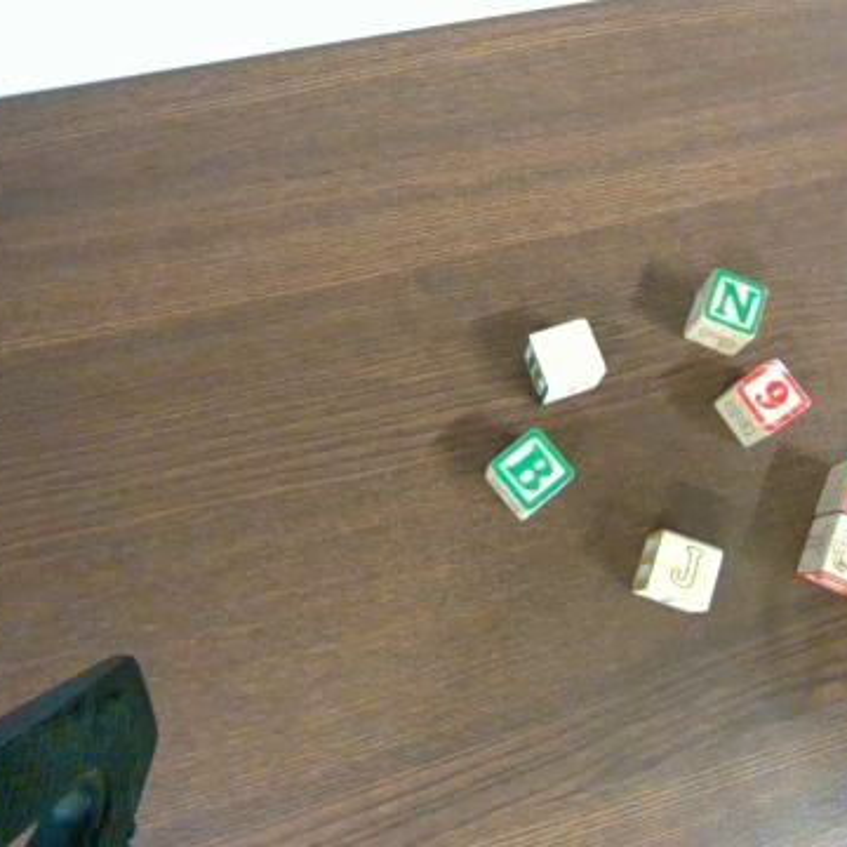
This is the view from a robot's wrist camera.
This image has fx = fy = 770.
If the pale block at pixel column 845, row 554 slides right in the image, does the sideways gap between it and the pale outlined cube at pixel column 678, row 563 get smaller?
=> no
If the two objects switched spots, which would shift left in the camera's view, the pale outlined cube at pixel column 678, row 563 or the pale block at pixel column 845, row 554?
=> the pale block
